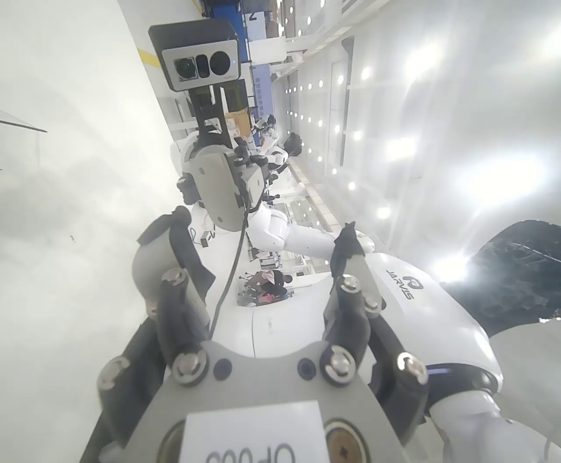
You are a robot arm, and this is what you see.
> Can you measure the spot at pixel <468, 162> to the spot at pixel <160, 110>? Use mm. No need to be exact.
4188
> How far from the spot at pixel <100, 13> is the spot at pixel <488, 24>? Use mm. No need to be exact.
4601
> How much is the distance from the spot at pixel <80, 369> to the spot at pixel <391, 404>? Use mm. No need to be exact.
397
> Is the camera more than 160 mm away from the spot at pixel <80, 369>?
yep
